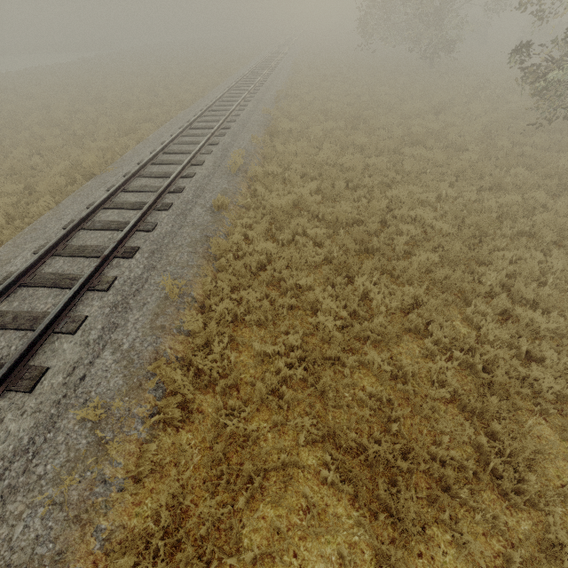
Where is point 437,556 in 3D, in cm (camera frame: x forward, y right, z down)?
(345, 187, 332)

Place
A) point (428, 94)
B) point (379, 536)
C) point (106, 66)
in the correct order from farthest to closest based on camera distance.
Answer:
point (106, 66) → point (428, 94) → point (379, 536)

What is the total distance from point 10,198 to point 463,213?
1447 cm

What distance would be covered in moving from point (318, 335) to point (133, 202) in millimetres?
6906

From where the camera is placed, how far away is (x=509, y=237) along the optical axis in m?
7.93

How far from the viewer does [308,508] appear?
3812mm

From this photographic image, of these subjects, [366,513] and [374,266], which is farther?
[374,266]

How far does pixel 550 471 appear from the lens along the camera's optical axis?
12.0 ft

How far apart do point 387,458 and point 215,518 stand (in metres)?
2.41

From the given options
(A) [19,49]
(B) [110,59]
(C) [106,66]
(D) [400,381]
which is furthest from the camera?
(A) [19,49]

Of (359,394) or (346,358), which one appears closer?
(359,394)

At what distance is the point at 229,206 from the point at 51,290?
4.94 meters

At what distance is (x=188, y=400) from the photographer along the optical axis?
4.54 metres

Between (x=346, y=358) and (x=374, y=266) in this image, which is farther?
(x=374, y=266)

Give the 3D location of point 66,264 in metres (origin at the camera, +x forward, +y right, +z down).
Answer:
(6.57, -5.04, -0.46)

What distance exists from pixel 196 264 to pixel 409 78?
79.0 feet

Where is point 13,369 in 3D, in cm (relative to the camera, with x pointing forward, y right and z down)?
(452, -430, 136)

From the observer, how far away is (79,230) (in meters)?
7.47

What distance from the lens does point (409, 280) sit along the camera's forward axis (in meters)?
6.63

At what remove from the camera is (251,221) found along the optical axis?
8242mm

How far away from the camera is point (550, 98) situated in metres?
10.6

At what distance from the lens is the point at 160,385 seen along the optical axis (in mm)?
4781
